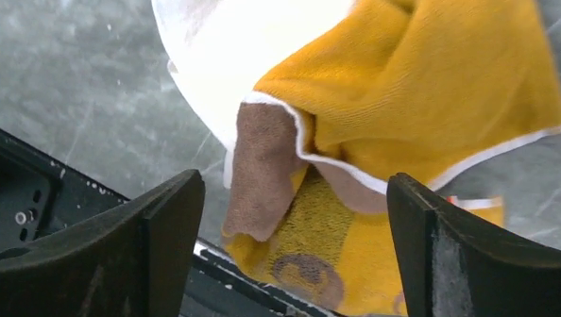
Question: Tell me the distance from the viewpoint to the point at <265, 170>.
Answer: Around 219 mm

Question: what is distance of the point at <163, 88> to the camera
Answer: Around 318 mm

Question: Tell me how far into the scene the point at <435, 20> sits, measured from the camera.
Answer: Around 187 mm

Question: Check whether the distance from the camera to the point at <22, 234> is below 270 mm. Yes or no?
Answer: No

Question: How far away from the viewer does the point at <120, 69> sit?
Answer: Around 327 mm

Question: Check: the point at <447, 157> nearer than 170 mm to camera? Yes or no?
Answer: No

